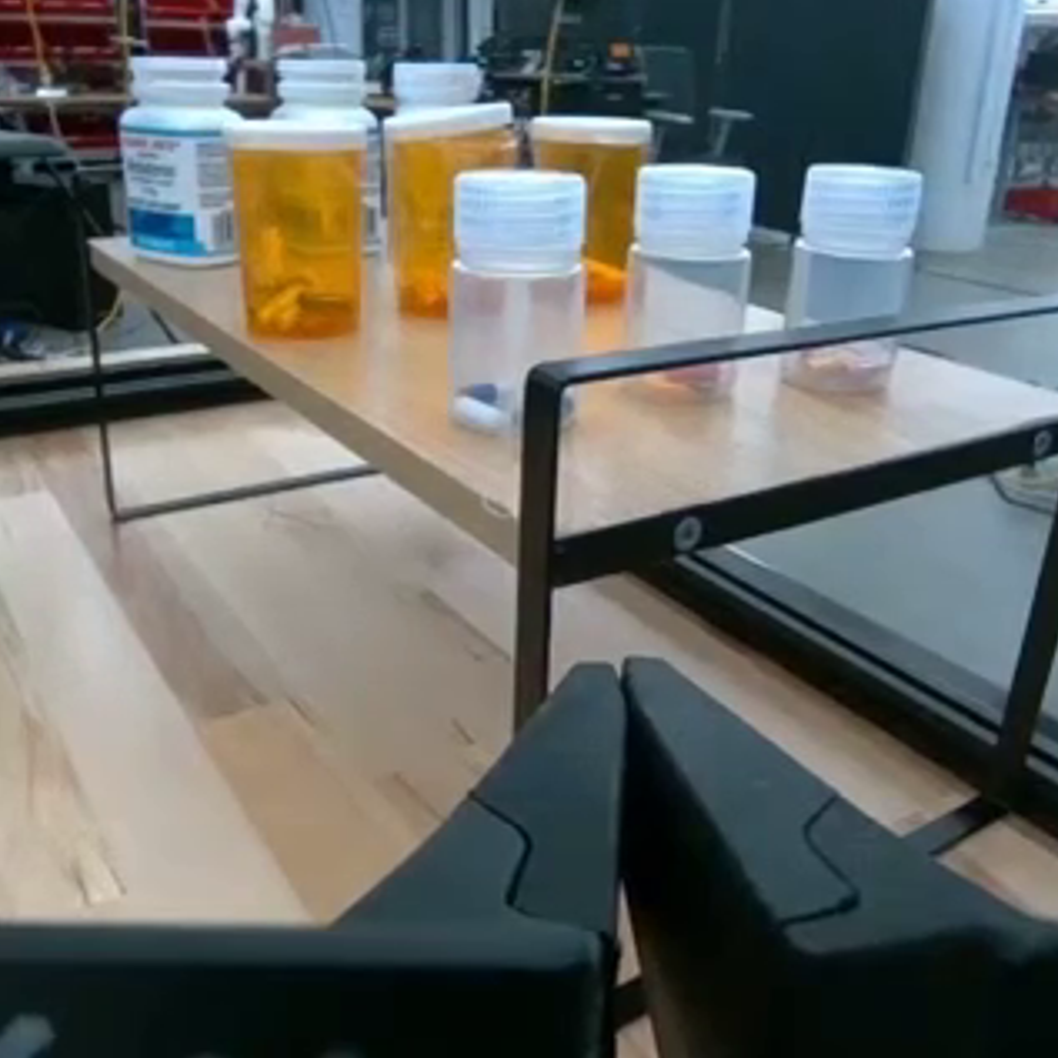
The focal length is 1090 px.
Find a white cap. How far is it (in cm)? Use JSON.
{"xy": [518, 205], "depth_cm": 25.8}
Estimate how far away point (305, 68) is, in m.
0.472
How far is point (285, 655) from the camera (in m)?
0.449
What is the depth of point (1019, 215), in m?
3.825
